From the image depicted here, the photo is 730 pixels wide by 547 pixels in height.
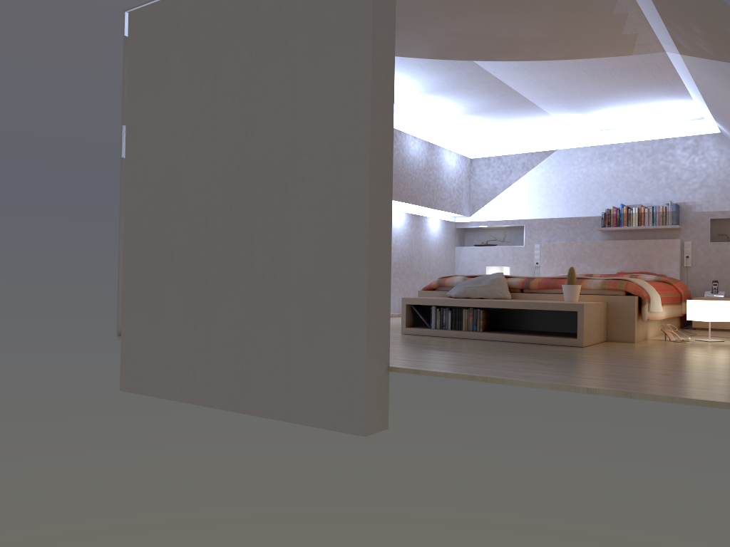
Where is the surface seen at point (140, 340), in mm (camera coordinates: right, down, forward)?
(-1468, 435, 4127)

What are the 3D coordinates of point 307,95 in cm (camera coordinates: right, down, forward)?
(-30, -94, 336)

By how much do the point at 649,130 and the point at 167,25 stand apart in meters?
5.92

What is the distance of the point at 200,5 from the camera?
12.7 feet

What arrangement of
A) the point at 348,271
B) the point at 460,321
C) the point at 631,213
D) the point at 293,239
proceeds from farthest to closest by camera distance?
the point at 631,213
the point at 460,321
the point at 293,239
the point at 348,271

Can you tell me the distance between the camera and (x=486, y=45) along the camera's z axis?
5175mm

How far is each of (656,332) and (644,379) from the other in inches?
112

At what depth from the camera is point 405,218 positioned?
7.92m

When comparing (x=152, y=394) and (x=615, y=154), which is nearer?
(x=152, y=394)

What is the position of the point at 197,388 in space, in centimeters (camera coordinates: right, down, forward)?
(-101, 69, 380)

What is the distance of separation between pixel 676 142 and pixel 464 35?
3846mm

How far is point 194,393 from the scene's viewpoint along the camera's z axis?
12.5 feet

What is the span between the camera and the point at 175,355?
12.9 ft

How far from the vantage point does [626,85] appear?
6139 mm

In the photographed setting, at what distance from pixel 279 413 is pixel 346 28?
2048 mm

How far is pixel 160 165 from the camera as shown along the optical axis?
4043 millimetres

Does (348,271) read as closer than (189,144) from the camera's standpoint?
Yes

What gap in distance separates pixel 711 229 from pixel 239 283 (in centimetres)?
617

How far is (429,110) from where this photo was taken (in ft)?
23.5

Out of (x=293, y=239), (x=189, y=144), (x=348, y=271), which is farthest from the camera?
(x=189, y=144)

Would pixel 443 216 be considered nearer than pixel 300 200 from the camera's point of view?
No

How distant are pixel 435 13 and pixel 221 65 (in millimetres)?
1713

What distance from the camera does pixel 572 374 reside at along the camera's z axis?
3.10 meters
